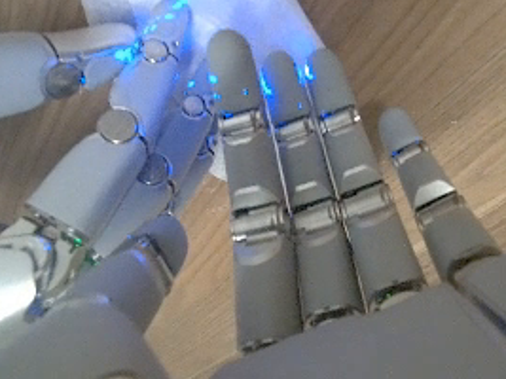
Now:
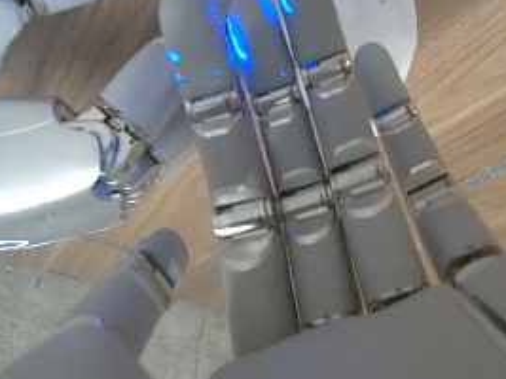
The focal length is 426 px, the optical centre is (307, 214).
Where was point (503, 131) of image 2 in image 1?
out of view
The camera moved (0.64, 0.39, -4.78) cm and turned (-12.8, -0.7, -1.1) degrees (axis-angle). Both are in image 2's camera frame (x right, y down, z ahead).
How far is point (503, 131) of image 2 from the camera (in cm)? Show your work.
Same point in image 1: out of view, so can't triangulate
Estimated depth ~ 31.5 cm
